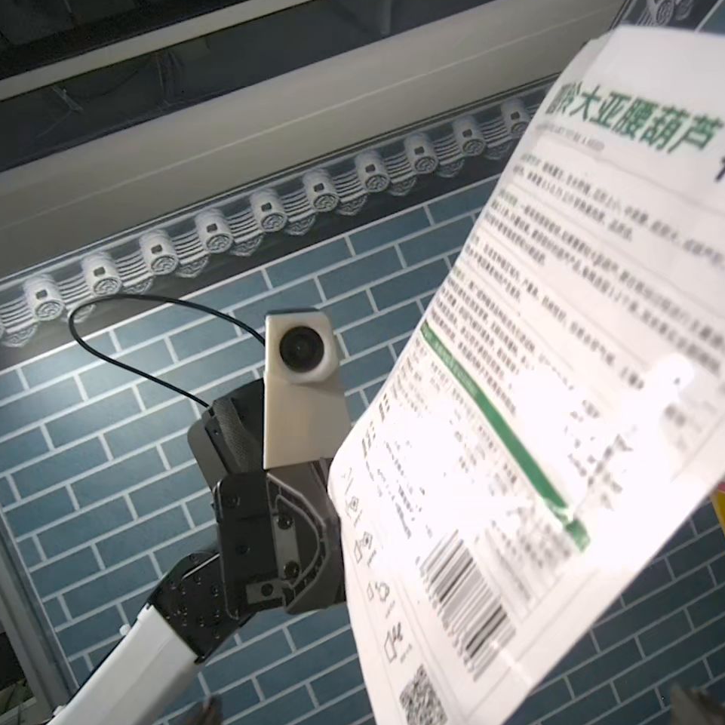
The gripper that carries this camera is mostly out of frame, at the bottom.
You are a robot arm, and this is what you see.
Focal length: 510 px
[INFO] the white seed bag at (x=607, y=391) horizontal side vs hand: right
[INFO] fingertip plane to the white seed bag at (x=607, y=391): 3 centimetres
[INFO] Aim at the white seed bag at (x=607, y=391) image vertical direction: up
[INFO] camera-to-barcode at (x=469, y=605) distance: 12 centimetres
